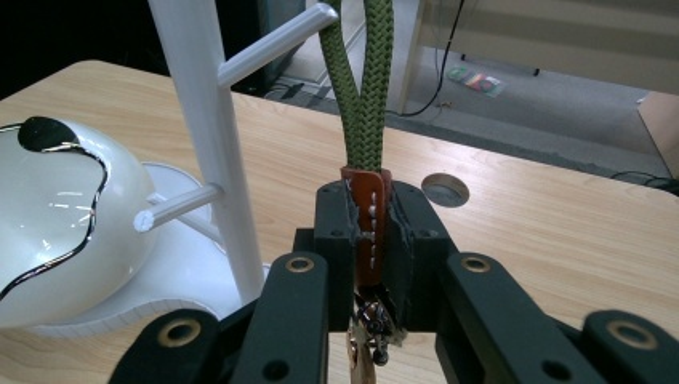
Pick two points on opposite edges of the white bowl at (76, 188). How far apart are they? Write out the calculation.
Real size ~ 11.8 cm
Edges: (77, 124), (77, 312)
Size in the image = 312 - 124 = 188 px
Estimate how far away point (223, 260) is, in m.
0.276
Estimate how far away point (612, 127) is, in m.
1.678
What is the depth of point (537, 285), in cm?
29.0
